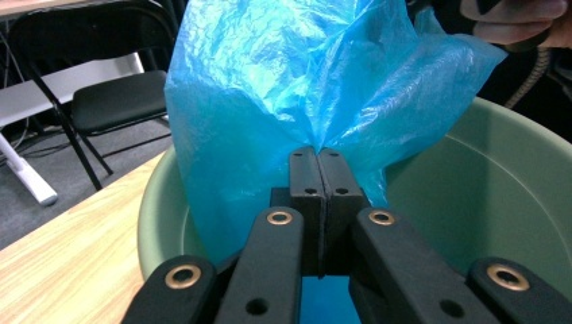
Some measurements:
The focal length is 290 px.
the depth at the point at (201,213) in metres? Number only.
0.131
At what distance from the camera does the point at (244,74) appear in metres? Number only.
0.119
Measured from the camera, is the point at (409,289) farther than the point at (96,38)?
No
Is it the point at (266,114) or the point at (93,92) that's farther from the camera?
point at (93,92)
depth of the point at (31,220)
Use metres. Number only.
1.217
